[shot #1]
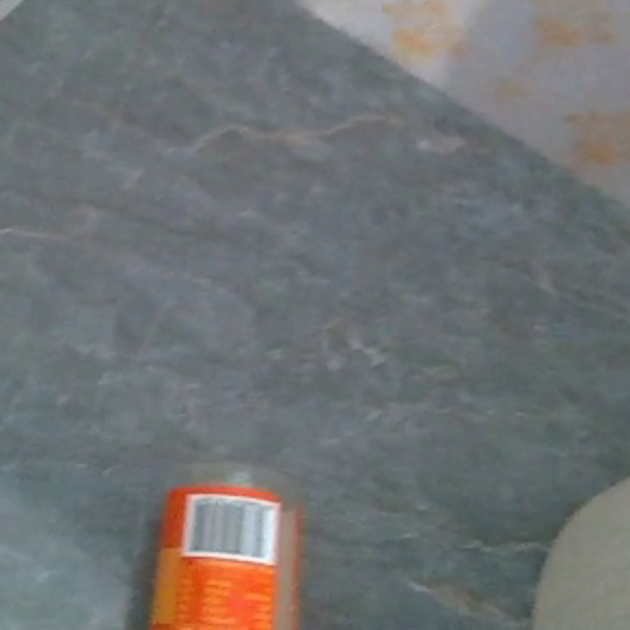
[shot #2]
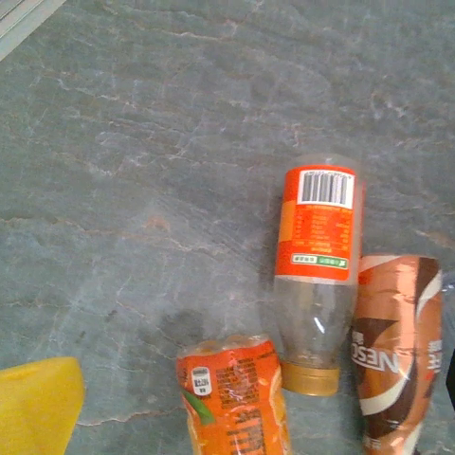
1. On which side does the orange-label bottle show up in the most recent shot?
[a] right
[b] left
a
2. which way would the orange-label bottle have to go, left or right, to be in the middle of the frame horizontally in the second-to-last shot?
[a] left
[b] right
b
